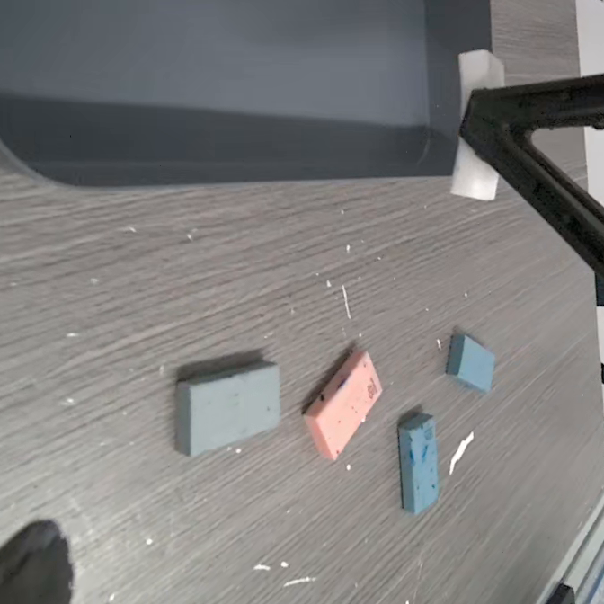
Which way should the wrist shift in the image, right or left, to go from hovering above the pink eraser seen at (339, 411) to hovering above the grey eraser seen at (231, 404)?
Left
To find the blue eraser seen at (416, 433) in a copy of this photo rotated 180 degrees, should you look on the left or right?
Left
